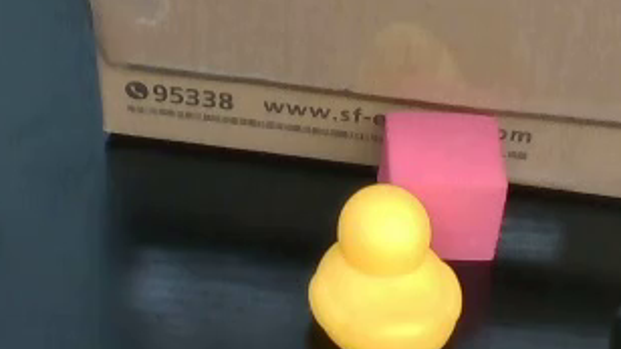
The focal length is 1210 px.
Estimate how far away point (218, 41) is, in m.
0.410
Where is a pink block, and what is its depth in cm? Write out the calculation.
Pixel: (444, 156)
Edges: (402, 186), (507, 186)
Apparent size = 507 - 402 = 105 px
Actual size ≈ 3.3 cm
Depth = focal length × actual size / apparent size = 1210 × 3.3 / 105 = 38.0 cm
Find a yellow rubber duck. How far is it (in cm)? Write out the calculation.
Pixel: (382, 295)
Edges: (328, 251), (460, 309)
Apparent size = √((460 - 328)² + (309 - 251)²) = 144 px
Actual size ≈ 4.3 cm
Depth = focal length × actual size / apparent size = 1210 × 4.3 / 144 = 36.1 cm
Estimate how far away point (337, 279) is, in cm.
37.4
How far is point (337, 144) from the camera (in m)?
0.433
